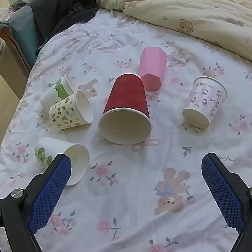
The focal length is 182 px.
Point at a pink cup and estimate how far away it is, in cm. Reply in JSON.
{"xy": [152, 67], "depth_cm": 38.6}
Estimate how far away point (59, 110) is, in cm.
32.9
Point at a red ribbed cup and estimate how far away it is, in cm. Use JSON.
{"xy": [127, 106], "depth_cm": 27.5}
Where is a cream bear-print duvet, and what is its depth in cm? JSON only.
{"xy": [246, 8], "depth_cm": 48.4}
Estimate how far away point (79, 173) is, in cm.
28.7
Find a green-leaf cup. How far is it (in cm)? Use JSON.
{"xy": [56, 91], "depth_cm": 36.8}
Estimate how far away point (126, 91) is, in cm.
31.1
